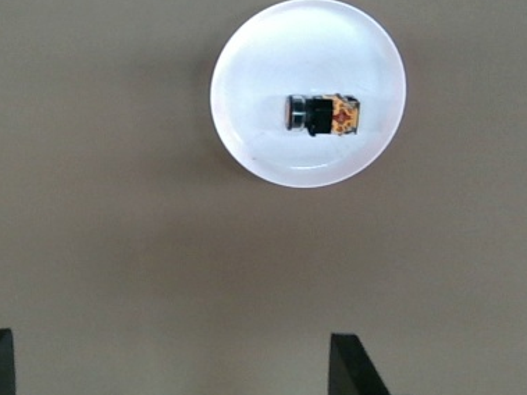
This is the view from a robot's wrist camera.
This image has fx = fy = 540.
The white plate at column 306, row 45, left or right of the fingertips, and how much?
right: 10.4 centimeters

Estimate how much forward motion is left before the fingertips come level with the white plate at column 306, row 45.
36.5 centimeters

Using the camera on my hand, how far up or down is the white plate at column 306, row 45 from where I point?
up: 11.9 centimeters

